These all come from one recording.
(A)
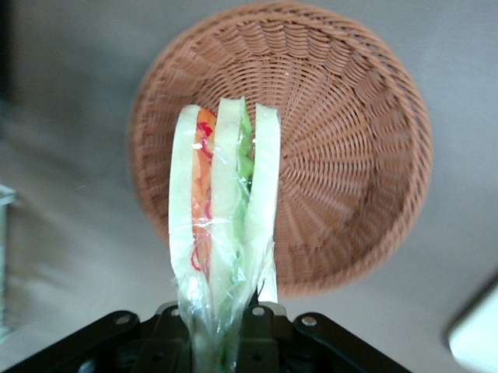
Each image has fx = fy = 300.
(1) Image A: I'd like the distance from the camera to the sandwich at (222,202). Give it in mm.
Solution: Close to 126 mm.
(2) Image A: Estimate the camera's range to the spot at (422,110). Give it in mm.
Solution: Roughly 246 mm.
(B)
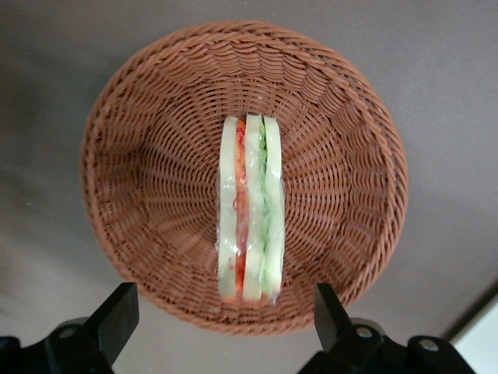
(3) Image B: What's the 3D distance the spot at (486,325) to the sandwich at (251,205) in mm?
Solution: 313 mm
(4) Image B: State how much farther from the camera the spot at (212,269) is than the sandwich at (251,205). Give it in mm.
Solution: Around 115 mm, I think.
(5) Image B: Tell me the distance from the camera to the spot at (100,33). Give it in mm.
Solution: Roughly 288 mm from the viewpoint.
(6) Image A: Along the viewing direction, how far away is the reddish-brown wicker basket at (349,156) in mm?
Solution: 311 mm, roughly.
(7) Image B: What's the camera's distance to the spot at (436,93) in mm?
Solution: Its depth is about 268 mm.
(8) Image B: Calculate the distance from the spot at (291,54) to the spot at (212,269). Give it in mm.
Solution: Around 235 mm, point to point.
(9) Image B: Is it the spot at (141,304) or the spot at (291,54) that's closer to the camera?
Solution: The spot at (291,54) is closer.
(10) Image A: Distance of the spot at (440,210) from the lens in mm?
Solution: Its depth is about 331 mm.
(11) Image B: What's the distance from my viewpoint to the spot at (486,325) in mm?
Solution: 334 mm or so.
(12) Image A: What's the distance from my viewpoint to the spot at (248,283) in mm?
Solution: Approximately 118 mm.
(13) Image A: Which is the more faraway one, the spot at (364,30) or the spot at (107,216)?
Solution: The spot at (107,216) sits farther back.
